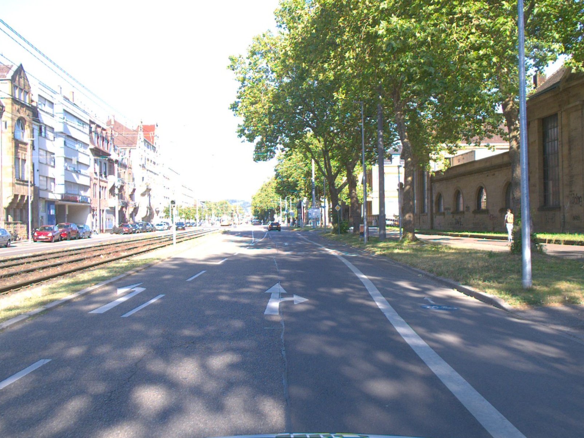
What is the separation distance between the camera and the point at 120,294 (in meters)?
13.0

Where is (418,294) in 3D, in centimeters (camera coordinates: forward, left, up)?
(1371, -293, -168)

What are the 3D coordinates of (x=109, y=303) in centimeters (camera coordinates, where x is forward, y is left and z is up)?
(1154, 358, -159)

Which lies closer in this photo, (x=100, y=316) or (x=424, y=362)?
(x=424, y=362)

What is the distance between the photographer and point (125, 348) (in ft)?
24.3

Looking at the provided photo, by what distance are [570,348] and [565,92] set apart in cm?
2807

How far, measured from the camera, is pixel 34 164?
62.2 meters

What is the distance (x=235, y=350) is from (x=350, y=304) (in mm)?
5007

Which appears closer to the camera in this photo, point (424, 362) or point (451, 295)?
point (424, 362)

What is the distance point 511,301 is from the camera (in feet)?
38.3

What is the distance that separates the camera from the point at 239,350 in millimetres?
7289

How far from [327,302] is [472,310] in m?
2.84

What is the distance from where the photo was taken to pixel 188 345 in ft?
24.9

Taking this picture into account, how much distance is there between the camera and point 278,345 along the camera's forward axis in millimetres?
7618

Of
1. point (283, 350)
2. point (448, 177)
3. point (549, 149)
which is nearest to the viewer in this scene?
point (283, 350)

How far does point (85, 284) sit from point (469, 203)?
129 feet

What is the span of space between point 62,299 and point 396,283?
28.0ft

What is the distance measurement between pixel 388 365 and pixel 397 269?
14312 mm

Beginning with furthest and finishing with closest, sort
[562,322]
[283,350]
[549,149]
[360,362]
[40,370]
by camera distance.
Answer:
[549,149] → [562,322] → [283,350] → [360,362] → [40,370]

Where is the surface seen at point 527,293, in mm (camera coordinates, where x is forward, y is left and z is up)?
(12007, -4793, -1441)

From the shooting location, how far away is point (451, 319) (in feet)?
33.6

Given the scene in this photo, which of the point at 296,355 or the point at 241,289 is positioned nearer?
the point at 296,355

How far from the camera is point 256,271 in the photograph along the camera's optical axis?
759 inches
